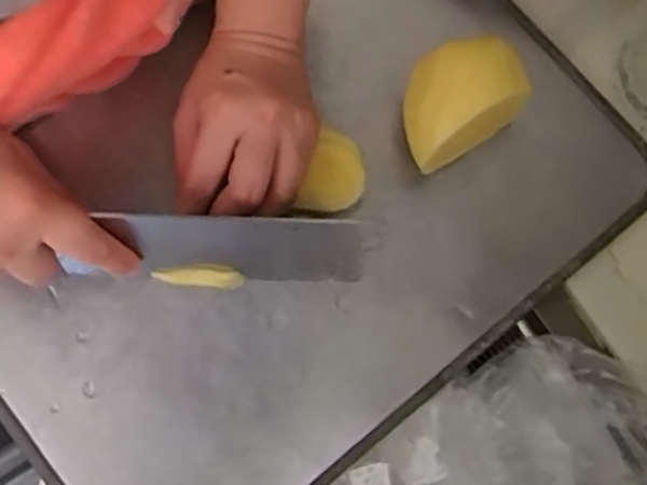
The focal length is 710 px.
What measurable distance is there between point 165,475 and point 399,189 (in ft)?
0.741

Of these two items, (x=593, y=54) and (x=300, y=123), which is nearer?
(x=300, y=123)

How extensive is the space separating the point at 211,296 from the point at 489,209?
18.4 cm

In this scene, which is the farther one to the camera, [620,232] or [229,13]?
[620,232]

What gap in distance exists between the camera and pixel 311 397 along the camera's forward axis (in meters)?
0.422

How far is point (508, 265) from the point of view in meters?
0.446

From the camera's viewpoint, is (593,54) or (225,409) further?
(593,54)

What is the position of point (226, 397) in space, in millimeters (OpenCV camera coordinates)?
(-58, 93, 423)

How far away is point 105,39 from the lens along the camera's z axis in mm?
368

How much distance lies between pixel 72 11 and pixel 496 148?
265 mm

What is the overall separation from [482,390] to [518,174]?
0.139m

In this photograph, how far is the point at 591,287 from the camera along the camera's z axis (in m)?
0.465

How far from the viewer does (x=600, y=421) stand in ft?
1.443

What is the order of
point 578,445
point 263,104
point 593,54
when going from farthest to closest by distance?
point 593,54
point 578,445
point 263,104

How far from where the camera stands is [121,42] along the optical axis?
0.379 m

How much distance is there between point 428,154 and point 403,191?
0.116ft

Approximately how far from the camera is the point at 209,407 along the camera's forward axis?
42.1cm

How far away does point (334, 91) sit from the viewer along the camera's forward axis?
1.548ft

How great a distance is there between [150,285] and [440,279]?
0.594 feet

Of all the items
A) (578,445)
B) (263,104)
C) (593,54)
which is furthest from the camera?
(593,54)

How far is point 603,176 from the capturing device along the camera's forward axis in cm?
45.2

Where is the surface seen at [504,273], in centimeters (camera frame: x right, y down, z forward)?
(11.4, 1.9, 44.5)

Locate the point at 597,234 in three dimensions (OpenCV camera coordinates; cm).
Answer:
(17.4, -0.5, 44.9)
